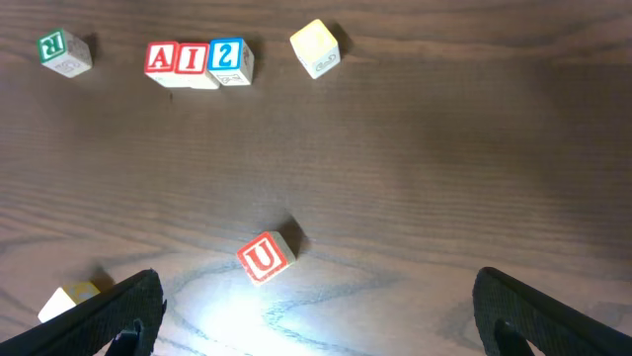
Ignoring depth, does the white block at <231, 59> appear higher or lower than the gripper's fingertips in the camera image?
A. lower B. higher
B
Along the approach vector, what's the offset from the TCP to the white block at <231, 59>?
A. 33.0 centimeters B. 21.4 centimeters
B
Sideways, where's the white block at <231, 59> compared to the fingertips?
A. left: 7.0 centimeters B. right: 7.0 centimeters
A
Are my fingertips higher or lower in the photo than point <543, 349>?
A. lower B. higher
B
